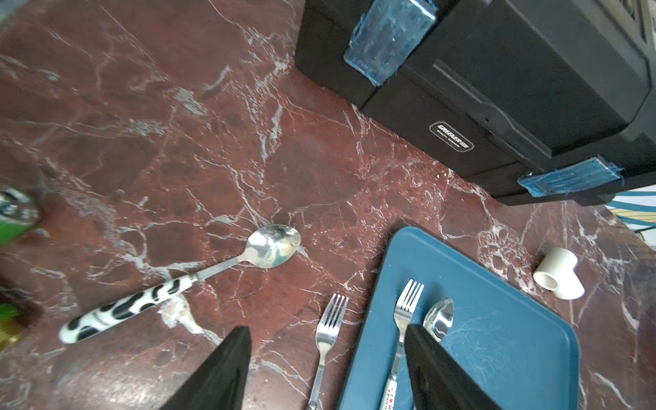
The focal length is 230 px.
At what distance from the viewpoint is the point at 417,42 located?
18.4 centimetres

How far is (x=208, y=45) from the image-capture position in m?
0.242

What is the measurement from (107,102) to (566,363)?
0.670 metres

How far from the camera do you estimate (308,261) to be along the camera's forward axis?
24.2 centimetres

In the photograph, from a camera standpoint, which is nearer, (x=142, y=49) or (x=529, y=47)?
(x=529, y=47)

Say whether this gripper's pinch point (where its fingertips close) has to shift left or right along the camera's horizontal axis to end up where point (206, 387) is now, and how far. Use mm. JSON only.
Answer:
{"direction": "left", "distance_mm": 33}

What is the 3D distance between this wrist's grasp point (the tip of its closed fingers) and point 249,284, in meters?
0.145

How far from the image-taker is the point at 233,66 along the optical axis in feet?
0.817

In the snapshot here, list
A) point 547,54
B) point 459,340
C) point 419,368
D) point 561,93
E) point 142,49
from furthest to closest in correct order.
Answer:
point 459,340 > point 142,49 > point 561,93 > point 547,54 > point 419,368

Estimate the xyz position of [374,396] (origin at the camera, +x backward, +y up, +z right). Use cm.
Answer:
(-23.8, -18.6, 4.8)

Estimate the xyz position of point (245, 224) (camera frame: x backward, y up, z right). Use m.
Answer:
(-0.226, -0.019, -0.080)

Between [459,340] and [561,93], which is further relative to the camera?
[459,340]

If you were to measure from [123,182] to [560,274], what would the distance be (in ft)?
1.836

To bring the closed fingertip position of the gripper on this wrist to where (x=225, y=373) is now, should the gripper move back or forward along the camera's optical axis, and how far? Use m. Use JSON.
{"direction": "back", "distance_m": 0.023}

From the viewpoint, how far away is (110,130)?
0.199 m

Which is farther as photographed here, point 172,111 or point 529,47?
point 172,111

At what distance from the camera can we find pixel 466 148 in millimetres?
284

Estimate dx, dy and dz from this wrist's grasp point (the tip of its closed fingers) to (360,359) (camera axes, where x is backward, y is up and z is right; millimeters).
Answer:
(-144, -101, 34)

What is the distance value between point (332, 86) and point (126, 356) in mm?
309

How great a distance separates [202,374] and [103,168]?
21.0cm

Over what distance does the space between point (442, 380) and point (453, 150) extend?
28.8 cm

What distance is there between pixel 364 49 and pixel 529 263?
0.407m

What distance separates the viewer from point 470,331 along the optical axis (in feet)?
0.970

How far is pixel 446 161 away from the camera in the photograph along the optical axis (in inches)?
12.80

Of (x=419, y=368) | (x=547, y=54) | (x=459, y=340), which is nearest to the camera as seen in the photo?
(x=419, y=368)

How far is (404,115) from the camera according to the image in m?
0.274

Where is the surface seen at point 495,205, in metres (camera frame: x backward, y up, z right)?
(-0.367, -0.002, 0.268)
